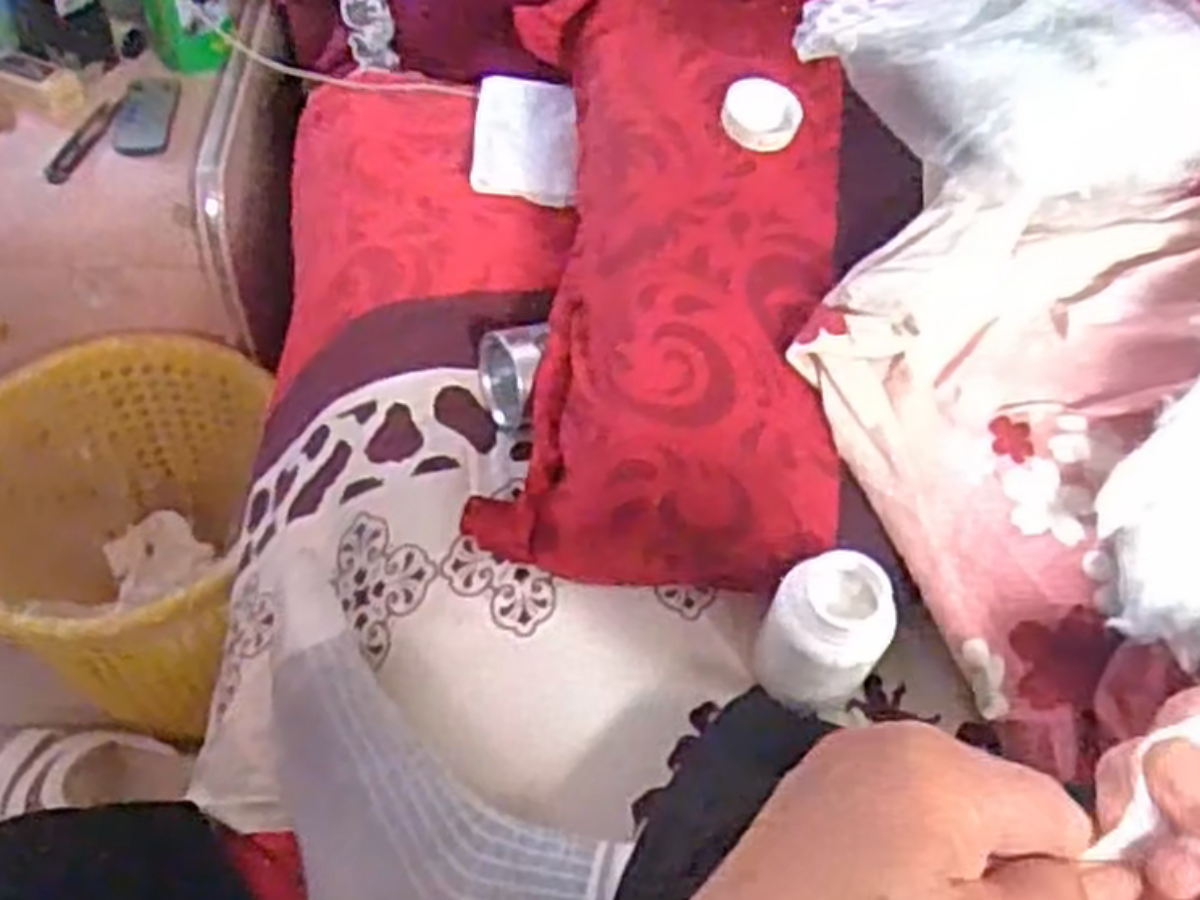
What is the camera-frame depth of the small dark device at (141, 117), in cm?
95.3
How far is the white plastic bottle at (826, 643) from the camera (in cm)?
55.1
